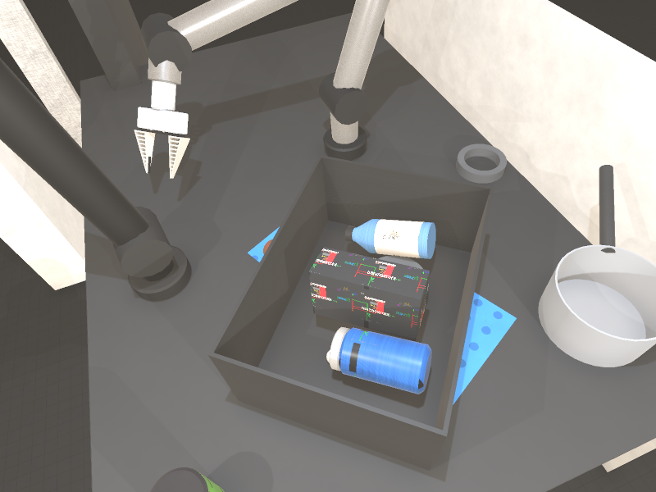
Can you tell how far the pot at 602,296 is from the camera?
0.749 m
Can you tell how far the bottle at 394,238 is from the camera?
0.741 m
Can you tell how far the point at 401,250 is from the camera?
0.744 m
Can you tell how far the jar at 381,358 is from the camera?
0.612 m
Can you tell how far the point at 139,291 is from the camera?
0.792 m
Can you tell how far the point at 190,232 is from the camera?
0.916 m
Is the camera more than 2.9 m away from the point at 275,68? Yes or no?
no
